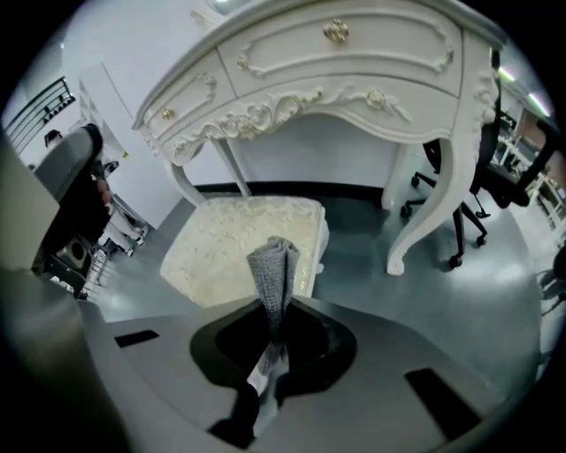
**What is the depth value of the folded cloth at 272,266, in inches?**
3.5 in.

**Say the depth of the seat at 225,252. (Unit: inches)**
8.8 in.

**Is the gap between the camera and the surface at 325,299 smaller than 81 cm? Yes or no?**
Yes.

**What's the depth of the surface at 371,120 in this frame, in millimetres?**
153 mm.

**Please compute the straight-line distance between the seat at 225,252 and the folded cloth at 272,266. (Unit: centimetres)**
16.3 cm.

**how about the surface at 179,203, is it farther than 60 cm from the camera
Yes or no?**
Yes.

